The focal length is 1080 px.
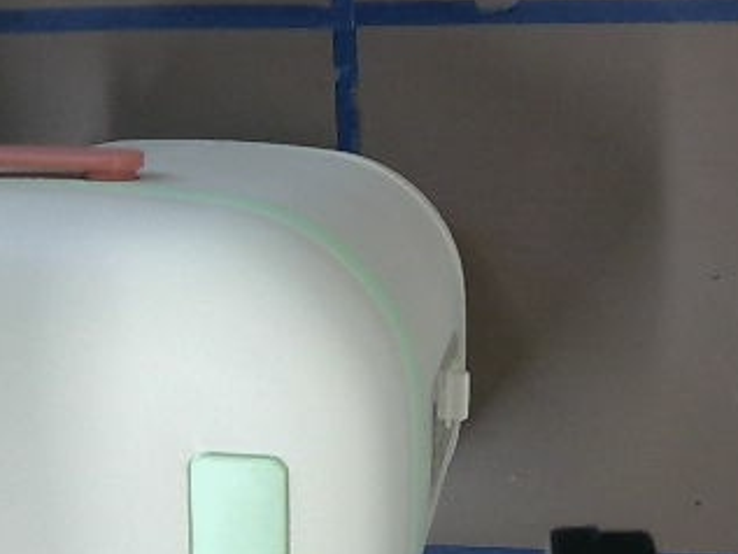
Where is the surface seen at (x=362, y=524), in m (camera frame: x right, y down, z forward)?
(-0.001, 0.065, 0.293)

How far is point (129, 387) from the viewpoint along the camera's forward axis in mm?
290

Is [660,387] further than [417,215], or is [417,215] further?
[660,387]

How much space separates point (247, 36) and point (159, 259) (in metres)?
0.187

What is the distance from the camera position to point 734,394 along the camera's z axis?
43.9 centimetres

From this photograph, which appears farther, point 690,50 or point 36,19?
point 36,19

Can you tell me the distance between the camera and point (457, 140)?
43.9cm

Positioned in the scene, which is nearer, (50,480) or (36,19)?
(50,480)

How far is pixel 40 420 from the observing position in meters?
0.298

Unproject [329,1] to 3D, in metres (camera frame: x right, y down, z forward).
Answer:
(-0.016, -0.112, 0.437)

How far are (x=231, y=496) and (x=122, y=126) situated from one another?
0.228 metres

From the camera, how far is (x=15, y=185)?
31.4 centimetres

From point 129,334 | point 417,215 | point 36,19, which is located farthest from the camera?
point 36,19

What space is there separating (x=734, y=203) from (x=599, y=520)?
0.151 m

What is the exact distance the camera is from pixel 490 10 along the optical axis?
0.422 meters

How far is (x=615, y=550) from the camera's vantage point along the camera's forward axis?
0.151 m

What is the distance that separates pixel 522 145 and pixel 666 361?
11.0cm

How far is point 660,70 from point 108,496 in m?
0.255

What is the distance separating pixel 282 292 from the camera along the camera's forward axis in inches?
11.21

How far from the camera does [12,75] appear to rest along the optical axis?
47.7cm

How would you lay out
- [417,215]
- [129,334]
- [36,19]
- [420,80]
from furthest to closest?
[36,19] → [420,80] → [417,215] → [129,334]

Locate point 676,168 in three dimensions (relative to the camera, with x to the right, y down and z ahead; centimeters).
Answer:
(12.3, -4.3, 42.1)

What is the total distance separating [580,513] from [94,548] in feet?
0.771
